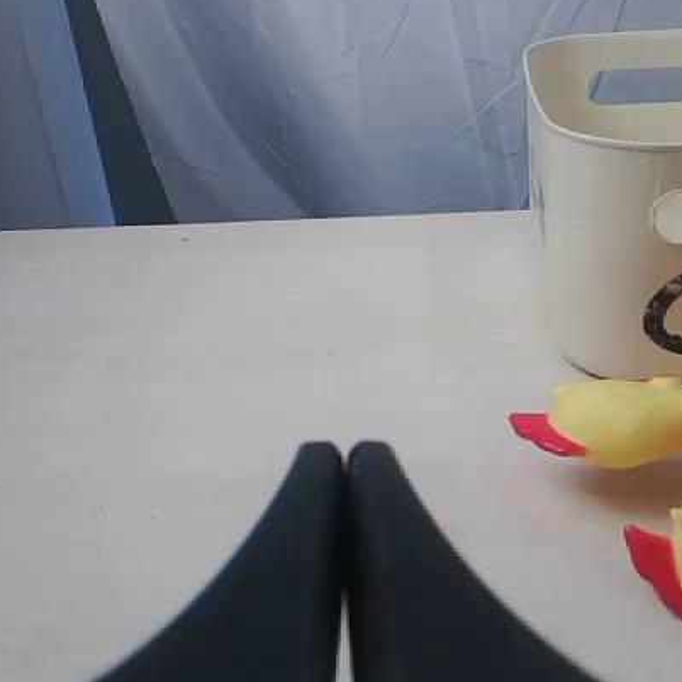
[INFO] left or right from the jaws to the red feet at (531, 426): right
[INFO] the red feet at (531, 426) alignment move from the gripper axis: right 8.7cm / down 12.8cm
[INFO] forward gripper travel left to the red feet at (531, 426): 23.5cm
